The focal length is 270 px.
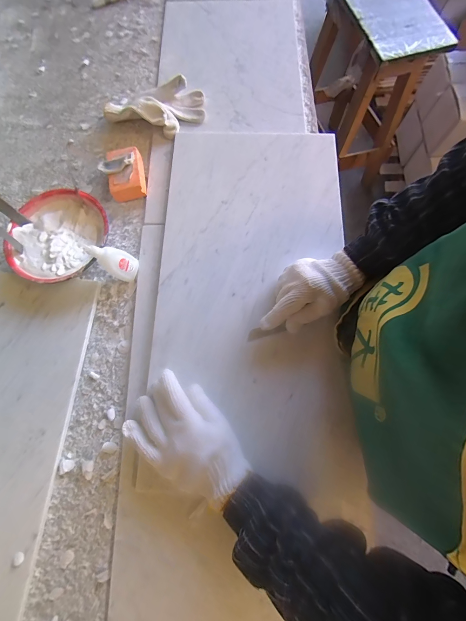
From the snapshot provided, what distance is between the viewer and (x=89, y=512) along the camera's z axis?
37.6 cm

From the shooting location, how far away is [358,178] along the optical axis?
1.313m

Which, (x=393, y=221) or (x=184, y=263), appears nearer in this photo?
(x=393, y=221)

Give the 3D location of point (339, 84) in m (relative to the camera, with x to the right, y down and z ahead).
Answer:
(0.415, -0.882, 1.067)

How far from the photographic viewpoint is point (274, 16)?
2.021 feet

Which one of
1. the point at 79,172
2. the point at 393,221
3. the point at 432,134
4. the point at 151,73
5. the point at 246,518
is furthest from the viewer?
the point at 432,134

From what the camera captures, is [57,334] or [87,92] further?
[87,92]

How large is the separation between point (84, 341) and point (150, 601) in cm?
35.2

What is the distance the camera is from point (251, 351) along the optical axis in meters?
0.416

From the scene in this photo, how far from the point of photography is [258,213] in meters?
0.476

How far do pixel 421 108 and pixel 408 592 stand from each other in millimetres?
1514

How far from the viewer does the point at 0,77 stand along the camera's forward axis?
593 millimetres

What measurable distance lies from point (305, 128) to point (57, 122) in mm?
501

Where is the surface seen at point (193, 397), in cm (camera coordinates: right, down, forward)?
(-5.4, 11.8, 37.2)

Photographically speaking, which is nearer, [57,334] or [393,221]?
[393,221]

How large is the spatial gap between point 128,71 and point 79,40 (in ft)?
0.511

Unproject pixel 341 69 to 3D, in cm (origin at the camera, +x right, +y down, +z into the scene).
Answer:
(48.0, -106.3, 120.7)

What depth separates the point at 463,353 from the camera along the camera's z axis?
18.7 cm

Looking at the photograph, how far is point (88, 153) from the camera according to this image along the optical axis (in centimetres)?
53.9

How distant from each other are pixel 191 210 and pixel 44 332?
1.022ft

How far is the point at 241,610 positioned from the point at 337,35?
1.605 meters

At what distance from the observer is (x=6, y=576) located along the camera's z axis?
347mm

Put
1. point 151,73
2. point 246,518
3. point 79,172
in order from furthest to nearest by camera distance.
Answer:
point 151,73, point 79,172, point 246,518
